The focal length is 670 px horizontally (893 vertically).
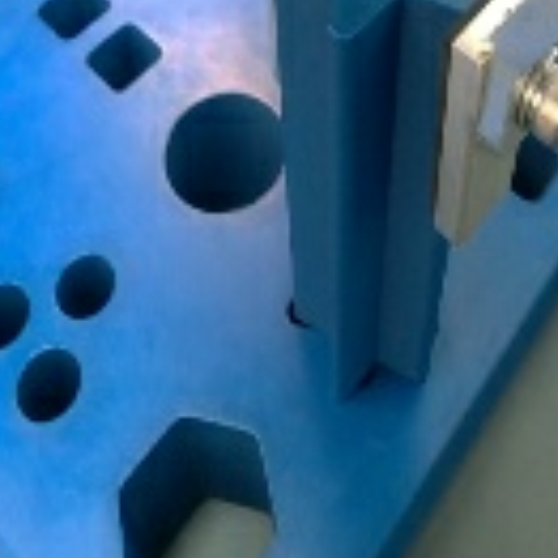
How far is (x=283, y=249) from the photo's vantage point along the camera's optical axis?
21.6 centimetres

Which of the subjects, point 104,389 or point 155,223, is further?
point 155,223

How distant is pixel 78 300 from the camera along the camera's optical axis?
22.5cm

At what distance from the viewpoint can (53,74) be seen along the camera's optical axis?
0.845ft

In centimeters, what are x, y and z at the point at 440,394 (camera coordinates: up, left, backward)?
(-2.5, -4.7, -19.0)

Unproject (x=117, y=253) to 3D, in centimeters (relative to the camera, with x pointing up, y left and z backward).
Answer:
(0.6, 5.1, -22.0)

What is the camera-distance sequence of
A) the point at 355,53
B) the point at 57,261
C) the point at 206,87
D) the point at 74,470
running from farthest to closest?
the point at 206,87 > the point at 57,261 > the point at 74,470 > the point at 355,53

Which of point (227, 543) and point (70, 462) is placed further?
point (227, 543)

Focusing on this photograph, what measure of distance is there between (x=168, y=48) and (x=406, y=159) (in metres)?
0.15

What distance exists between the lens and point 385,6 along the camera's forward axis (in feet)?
0.36

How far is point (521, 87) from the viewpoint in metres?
0.10

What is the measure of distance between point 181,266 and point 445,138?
12.0cm

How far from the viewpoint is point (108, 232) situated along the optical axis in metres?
0.22

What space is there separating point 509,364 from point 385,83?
0.13 metres

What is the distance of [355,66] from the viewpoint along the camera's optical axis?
110 millimetres

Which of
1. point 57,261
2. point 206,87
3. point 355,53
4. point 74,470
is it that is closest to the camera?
point 355,53

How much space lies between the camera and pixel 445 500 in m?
0.23

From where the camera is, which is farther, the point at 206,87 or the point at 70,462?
the point at 206,87

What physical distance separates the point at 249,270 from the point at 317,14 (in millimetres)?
100

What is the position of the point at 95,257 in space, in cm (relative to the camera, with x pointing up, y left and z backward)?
(0.5, 5.8, -22.1)

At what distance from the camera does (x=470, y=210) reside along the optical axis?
0.389 ft

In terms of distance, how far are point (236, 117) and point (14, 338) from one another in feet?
0.32

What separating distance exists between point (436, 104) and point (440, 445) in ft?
0.30
